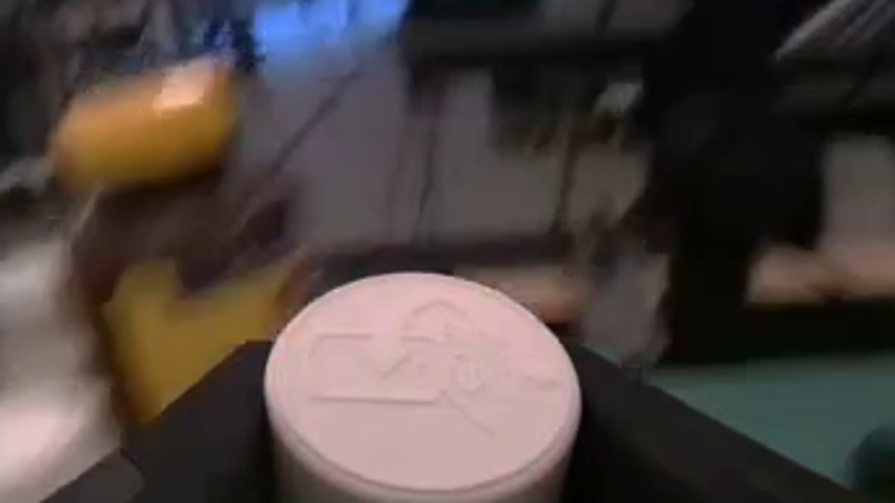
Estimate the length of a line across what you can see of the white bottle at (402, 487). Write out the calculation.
True span ≈ 2.9 cm
Edges: (278, 483), (560, 494)
Span in pixels = √((560 − 278)² + (494 − 483)²) = 282 px
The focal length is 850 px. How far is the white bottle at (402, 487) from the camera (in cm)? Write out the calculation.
Depth = focal length × true span ÷ span in pixels = 850 × 2.9 ÷ 282 = 8.7 cm
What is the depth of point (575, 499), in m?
0.091
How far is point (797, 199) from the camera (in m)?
0.497
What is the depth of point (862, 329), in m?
0.521
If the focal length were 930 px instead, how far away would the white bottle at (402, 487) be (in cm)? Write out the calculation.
Depth = focal length × true span ÷ span in pixels = 930 × 2.9 ÷ 282 = 9.6 cm
